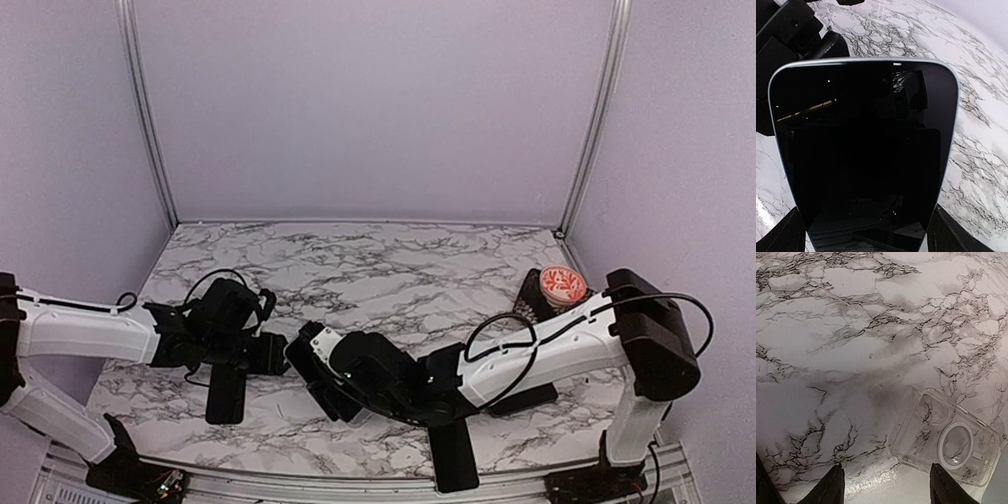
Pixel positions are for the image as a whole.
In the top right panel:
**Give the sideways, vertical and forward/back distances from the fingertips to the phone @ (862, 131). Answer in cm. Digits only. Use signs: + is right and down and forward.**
-0.2, -5.6, -0.3

